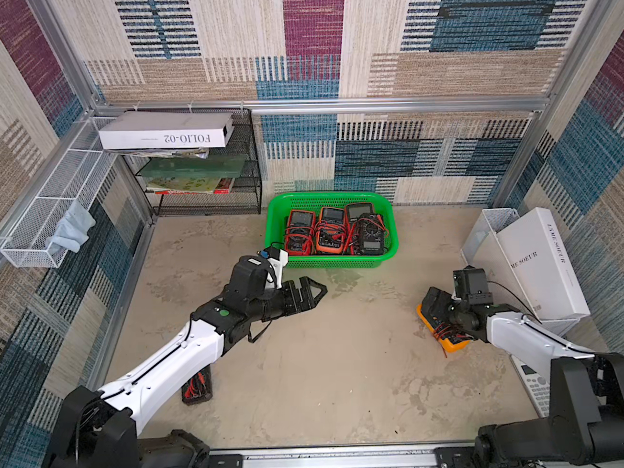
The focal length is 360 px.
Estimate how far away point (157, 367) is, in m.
0.488
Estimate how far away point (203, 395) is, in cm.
82.1
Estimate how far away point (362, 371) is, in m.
0.886
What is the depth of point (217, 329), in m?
0.569
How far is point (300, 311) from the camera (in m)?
0.713
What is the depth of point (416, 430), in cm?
80.7
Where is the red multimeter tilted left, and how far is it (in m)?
(301, 225), 1.083 m
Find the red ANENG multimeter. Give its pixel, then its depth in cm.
(356, 211), 108.5 cm
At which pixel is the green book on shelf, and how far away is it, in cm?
(175, 173), 95.5 cm
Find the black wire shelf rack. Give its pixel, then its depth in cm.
(248, 193), 103.4 cm
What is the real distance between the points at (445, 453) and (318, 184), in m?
0.812
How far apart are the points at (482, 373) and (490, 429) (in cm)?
23.0
